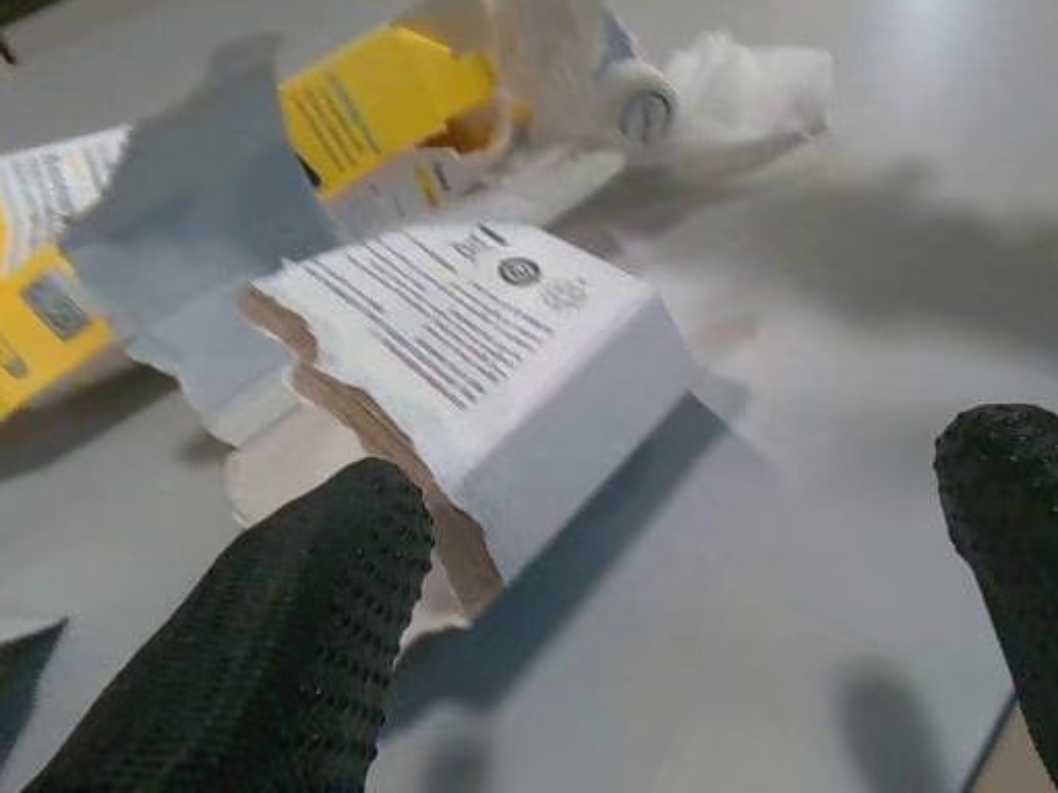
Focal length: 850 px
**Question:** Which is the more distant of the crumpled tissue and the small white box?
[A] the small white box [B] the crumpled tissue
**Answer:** [B]

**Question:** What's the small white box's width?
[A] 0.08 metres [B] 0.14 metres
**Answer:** [A]

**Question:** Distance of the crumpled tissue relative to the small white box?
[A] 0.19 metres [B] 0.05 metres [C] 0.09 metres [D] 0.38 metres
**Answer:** [A]

